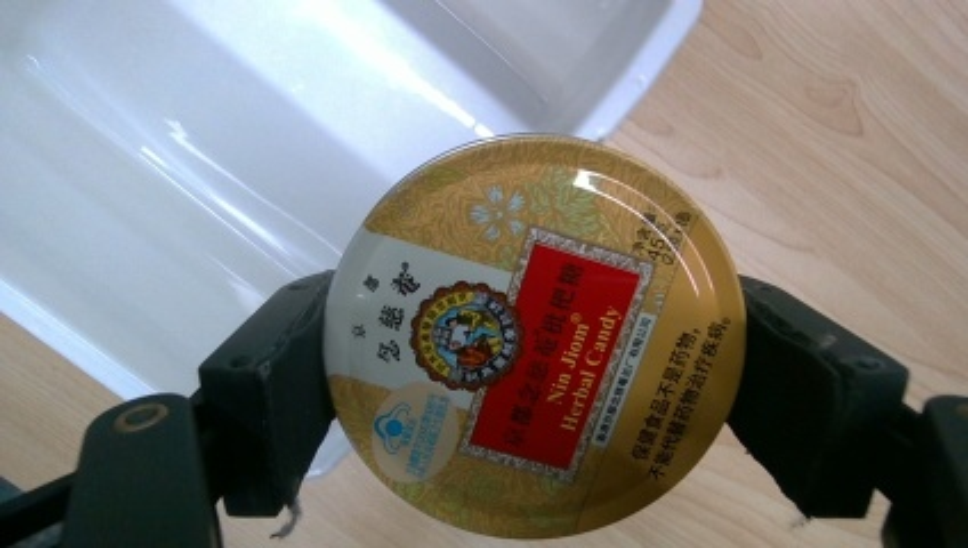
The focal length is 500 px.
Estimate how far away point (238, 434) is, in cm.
6.8
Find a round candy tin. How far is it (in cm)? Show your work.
Pixel: (535, 316)
Opposite edges: (325, 337), (743, 337)
Apparent size = 743 - 325 = 418 px
Physical size ~ 6.9 cm
Depth = focal length * physical size / apparent size = 500 * 6.9 / 418 = 8.3 cm
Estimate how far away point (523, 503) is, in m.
0.086
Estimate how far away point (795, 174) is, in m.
0.254
